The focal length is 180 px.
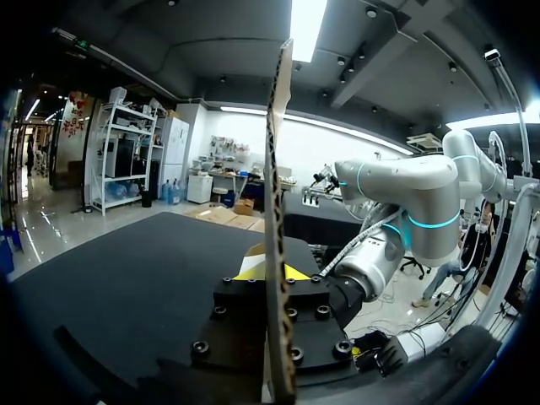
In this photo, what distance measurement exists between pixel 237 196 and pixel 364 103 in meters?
4.33

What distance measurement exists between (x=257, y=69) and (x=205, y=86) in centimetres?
170.1

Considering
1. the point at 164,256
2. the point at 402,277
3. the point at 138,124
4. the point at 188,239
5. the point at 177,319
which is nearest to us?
the point at 177,319

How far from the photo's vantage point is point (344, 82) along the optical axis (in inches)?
112.77

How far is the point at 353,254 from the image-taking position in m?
0.27

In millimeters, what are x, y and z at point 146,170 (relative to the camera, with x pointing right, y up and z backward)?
(-2512, 544, -2913)

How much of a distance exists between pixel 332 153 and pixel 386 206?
16.560ft

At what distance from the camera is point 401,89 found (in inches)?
100.02

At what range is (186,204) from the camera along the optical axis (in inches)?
140.09

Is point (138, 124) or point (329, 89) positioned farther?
point (329, 89)

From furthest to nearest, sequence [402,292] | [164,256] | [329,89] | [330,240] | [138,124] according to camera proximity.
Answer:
[329,89], [138,124], [402,292], [330,240], [164,256]

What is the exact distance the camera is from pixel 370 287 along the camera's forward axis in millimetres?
222

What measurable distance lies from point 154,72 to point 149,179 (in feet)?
7.65

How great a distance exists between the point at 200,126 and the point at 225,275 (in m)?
5.14

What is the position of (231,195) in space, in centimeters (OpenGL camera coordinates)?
(-94.8, 6.2, -415.8)

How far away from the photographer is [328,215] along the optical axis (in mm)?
1324

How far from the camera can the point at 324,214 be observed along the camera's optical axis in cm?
135.0

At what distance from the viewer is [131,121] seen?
91.78 inches

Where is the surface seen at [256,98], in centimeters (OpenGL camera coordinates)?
(-39.6, 267.9, -425.6)

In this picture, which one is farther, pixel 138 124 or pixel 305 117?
pixel 305 117

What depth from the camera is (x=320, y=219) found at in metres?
1.21

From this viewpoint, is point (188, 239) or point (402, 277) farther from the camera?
point (402, 277)

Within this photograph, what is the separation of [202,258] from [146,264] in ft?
0.53
